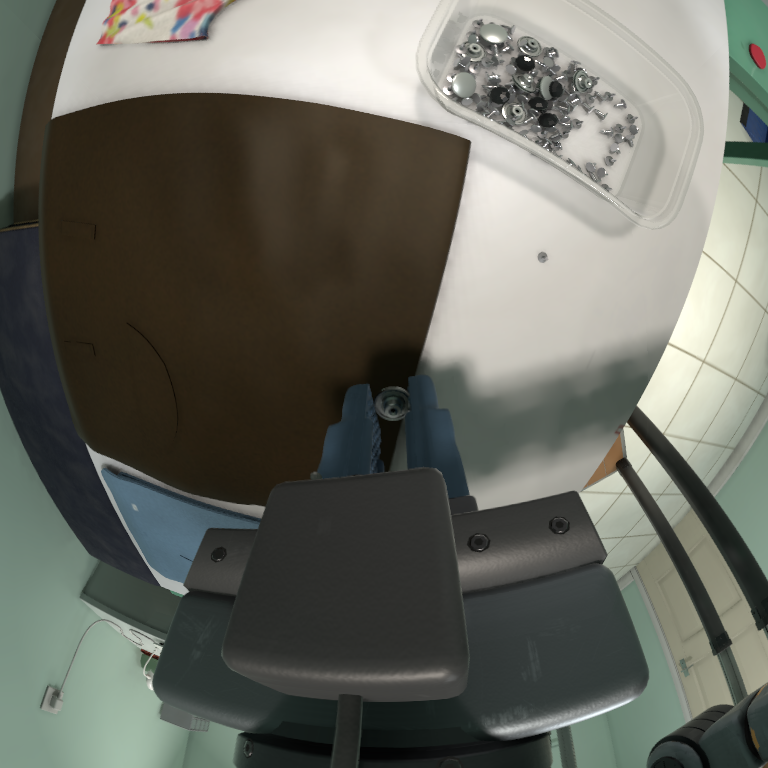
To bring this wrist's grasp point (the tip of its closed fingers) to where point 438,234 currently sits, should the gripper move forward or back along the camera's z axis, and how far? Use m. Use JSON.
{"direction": "forward", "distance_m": 0.034}

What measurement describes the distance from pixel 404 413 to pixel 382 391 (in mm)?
16

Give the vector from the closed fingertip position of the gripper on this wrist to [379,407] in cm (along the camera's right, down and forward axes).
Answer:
(-0.7, 0.1, -0.1)

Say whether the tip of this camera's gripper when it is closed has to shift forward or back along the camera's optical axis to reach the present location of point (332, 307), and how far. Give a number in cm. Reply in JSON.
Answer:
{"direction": "forward", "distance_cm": 6.2}

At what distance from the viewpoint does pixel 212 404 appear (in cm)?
25.6

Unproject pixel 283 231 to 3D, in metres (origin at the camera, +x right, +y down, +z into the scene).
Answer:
(-0.063, -0.096, 0.191)

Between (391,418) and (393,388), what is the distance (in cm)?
1.6

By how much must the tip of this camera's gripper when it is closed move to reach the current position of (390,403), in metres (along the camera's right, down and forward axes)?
(-0.002, -0.001, -0.007)

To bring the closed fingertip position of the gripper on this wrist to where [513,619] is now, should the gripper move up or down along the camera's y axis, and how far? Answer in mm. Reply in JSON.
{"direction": "down", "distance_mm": 30}

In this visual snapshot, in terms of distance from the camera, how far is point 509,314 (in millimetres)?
229

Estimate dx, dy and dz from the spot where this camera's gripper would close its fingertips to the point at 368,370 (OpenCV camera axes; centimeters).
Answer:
(-1.6, -2.0, 8.6)

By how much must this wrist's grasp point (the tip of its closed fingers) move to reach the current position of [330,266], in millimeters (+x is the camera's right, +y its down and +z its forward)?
(-39, -85, 47)

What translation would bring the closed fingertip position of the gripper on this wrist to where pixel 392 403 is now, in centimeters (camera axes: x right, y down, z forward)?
(-0.1, -0.1, -0.8)

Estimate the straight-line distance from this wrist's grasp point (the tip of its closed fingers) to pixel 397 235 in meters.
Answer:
0.109

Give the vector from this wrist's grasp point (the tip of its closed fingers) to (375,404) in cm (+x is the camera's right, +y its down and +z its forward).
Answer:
(-0.8, 0.0, -0.3)

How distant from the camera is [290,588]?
3.8 centimetres

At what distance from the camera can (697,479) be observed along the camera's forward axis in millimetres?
511

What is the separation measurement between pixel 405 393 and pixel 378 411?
1.6 cm

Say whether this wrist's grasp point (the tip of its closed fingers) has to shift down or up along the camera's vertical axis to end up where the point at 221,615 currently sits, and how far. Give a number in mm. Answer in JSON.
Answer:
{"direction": "down", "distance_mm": 38}

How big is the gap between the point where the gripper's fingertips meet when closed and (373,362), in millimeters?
87
